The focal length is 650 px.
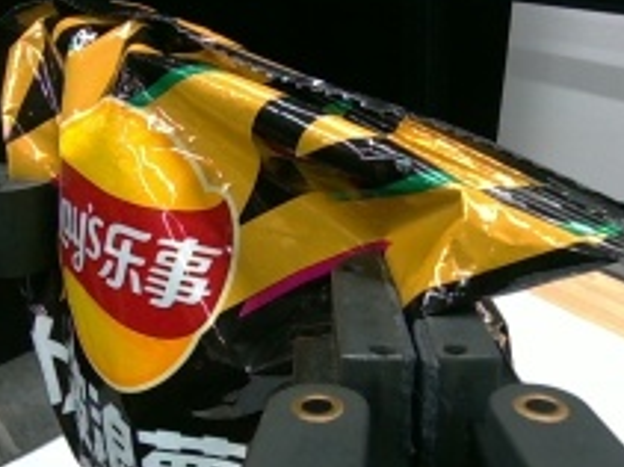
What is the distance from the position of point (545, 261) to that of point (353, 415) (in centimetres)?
5.6

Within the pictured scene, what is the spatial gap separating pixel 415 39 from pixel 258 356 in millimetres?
1426

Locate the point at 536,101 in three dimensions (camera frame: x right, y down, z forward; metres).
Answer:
(0.569, -0.331, 1.620)

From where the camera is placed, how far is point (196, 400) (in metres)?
0.14

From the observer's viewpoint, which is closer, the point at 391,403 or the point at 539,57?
the point at 391,403

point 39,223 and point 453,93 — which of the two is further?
point 453,93

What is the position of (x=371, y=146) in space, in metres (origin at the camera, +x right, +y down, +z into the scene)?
(0.012, -0.017, 0.126)

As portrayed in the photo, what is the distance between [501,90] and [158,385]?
1405 mm

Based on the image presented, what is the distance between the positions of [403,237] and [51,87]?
0.332ft

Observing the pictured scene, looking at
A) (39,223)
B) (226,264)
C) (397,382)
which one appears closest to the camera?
(397,382)

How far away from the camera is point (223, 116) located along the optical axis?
0.452 ft

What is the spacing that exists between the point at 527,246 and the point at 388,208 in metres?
0.03

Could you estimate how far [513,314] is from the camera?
507 millimetres

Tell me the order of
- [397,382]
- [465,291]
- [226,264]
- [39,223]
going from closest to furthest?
[397,382] < [465,291] < [226,264] < [39,223]

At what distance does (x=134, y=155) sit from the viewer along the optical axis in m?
0.14

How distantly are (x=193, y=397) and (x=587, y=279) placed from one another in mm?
500

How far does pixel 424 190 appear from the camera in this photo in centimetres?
12.2

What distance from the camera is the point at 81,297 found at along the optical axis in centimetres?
15.4

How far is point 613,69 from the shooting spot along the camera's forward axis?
1437 mm

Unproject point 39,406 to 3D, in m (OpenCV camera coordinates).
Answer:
(-0.536, 0.343, 1.268)

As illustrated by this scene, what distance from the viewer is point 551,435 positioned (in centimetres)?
6.4

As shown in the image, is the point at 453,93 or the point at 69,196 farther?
the point at 453,93

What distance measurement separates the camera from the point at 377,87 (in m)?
1.58
